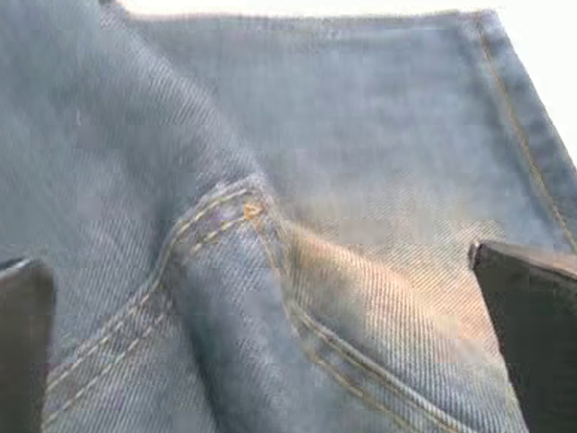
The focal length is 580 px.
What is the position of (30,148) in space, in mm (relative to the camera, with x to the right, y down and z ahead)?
(-67, -18, 145)

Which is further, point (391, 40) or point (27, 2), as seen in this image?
point (391, 40)

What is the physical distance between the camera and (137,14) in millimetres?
226

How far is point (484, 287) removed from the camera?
0.103 m

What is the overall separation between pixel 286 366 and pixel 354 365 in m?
0.017

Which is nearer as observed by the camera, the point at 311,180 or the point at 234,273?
the point at 234,273

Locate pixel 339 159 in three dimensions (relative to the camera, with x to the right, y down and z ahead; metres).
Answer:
(0.017, -0.020, 0.208)

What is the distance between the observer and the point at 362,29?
0.262 m

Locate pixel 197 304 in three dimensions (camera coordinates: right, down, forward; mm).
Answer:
(-21, 20, 131)

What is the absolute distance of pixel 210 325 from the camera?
0.128m

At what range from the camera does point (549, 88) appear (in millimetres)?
276

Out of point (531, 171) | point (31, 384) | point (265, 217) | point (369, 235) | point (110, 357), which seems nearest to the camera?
point (31, 384)

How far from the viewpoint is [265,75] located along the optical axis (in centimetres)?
22.4

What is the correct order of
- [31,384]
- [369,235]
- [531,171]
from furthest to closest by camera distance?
1. [531,171]
2. [369,235]
3. [31,384]

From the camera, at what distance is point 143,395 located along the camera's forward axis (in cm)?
12.0

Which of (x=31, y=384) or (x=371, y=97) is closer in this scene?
(x=31, y=384)

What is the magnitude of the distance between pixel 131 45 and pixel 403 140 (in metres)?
0.109

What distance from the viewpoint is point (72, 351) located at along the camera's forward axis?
4.78 inches

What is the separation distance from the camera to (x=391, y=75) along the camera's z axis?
0.813 ft

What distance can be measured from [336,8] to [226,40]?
0.215 ft

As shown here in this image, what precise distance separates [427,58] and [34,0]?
163mm

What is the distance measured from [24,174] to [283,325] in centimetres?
7.5
